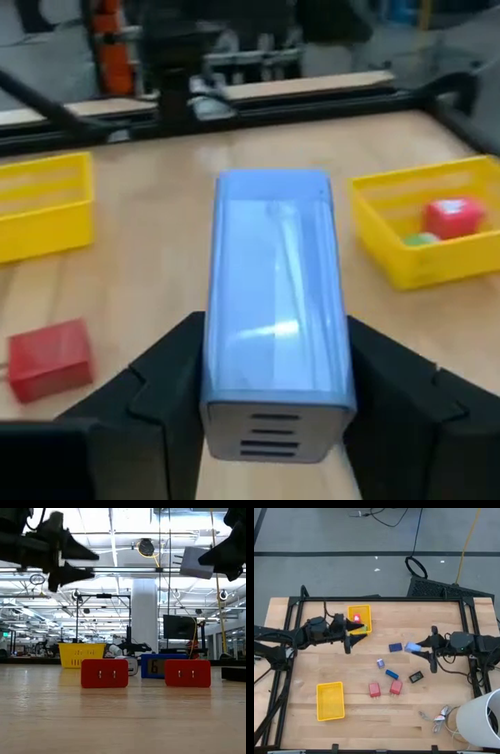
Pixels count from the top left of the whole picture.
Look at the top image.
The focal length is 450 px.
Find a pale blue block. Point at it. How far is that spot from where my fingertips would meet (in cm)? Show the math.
Where the fingertips would meet: at (265, 329), depth ≈ 10.9 cm
Pale blue block: at (277, 300), depth ≈ 8.3 cm
Ahead = object depth - fingertip depth = 8.3 - 10.9 = -2.6 cm
Right of the fingertips ≈ 0.0 cm
Down from the fingertips ≈ -1.0 cm
Distance = √(ahead² + right² + down²) = √((-2.6)² + 0.0² + (-1.0)²) = 2.8 cm
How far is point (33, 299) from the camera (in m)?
0.40
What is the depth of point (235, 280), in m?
0.09
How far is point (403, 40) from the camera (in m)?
3.32
